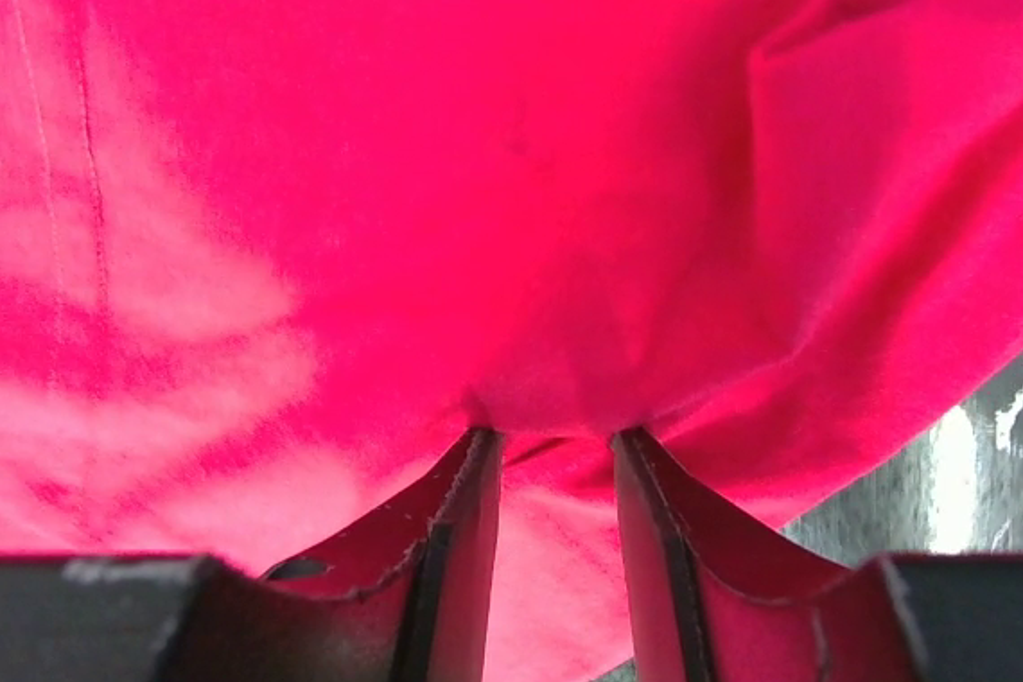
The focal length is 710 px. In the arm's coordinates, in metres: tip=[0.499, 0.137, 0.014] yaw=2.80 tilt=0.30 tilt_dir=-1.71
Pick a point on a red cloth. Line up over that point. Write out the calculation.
Red cloth: at (350, 182)
Spot straight below the gripper: (555, 433)
Offset right in the image ≈ -0.034 m
Offset up in the image ≈ 0.056 m
Image right, in the arm's axes = (cos(yaw), sin(yaw)) = (cos(2.80), sin(2.80)) = (-0.942, 0.335)
Image up, in the arm's axes = (-sin(yaw), cos(yaw)) = (-0.335, -0.942)
Move = offset right × image right + offset up × image up = -0.034 × (-0.942, 0.335) + 0.056 × (-0.335, -0.942) = (0.013, -0.064) m
New position = tip + move = (0.499, 0.137) + (0.013, -0.064) = (0.512, 0.073) m
Length of the move = √(0.013² + (-0.064)²) = 0.065 m
Lined up already (within 0.02 m)? 0.065 ≥ 0.02, so no
